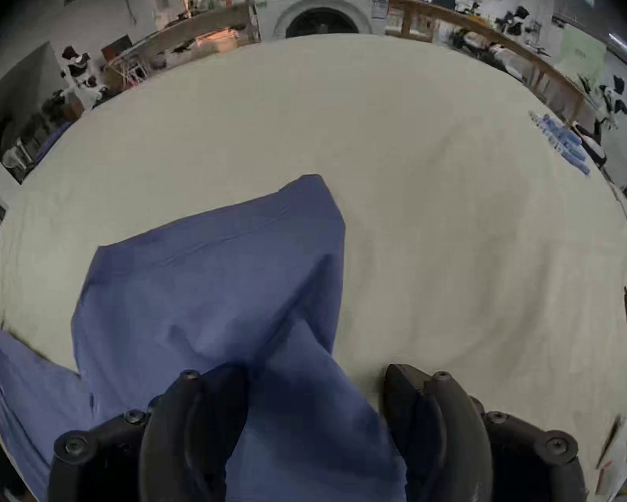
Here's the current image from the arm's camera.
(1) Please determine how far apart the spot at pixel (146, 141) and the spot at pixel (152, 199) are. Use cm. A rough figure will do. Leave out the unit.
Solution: 12
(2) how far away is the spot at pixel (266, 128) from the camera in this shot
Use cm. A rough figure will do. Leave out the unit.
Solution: 19
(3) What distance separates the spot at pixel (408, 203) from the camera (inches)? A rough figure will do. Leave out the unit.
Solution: 6
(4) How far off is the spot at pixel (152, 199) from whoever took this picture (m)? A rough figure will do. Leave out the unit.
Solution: 0.16
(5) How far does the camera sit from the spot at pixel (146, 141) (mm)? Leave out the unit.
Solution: 203
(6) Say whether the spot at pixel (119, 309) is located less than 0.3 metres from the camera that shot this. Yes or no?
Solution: Yes
